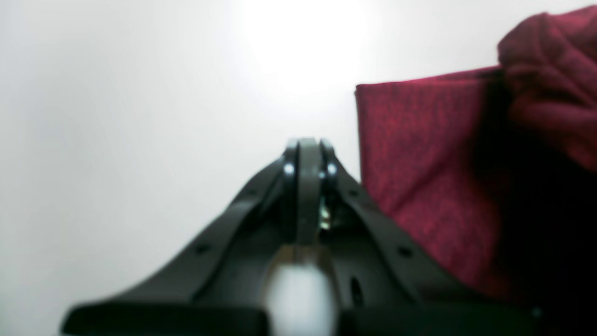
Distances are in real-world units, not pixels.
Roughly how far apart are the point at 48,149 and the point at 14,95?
0.029 metres

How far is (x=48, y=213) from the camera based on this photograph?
0.369 feet

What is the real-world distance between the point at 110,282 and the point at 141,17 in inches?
4.66

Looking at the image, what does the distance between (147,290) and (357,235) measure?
55 mm

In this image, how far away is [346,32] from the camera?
0.358 feet

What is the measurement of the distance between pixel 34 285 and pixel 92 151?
2.71 inches

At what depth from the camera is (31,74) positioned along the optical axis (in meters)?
0.110

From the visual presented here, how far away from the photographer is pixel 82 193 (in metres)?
0.112

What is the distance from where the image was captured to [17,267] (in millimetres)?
113

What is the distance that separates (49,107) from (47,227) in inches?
2.12

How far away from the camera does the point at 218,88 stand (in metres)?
0.110

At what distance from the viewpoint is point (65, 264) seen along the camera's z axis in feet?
0.371

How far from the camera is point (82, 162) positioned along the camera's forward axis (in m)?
0.111

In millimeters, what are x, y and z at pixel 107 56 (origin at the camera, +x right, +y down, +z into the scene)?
(-86, -50, 109)

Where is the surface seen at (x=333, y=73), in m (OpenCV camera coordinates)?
(0.013, -0.042, 0.110)

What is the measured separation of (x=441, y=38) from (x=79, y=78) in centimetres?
16.2

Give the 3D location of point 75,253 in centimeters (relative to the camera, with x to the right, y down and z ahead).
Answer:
(-10.3, 3.7, 11.3)

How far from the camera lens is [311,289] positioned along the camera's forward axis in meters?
0.113
